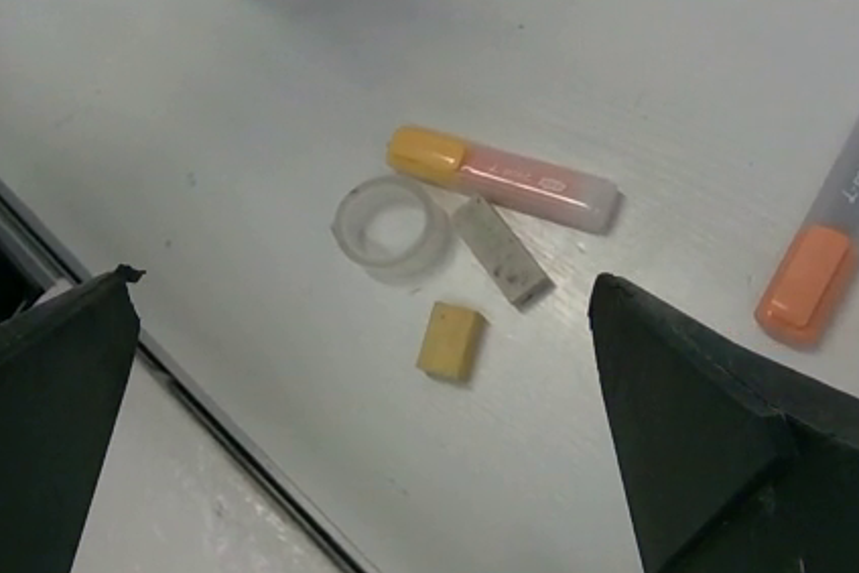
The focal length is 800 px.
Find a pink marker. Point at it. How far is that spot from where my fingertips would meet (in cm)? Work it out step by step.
Where the fingertips would meet: pixel (360, 294), depth ≈ 14.9 cm
Pink marker: pixel (539, 187), depth ≈ 36.7 cm
Forward = object depth − fingertip depth = 36.7 − 14.9 = 21.8 cm
Right of the fingertips ≈ 7.4 cm
Down from the fingertips ≈ -2.1 cm
Distance = √(forward² + right² + down²) = √(21.8² + 7.4² + (-2.1)²) = 23.1 cm
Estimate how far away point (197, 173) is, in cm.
47.3
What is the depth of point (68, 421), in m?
0.12
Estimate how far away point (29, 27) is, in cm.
59.4
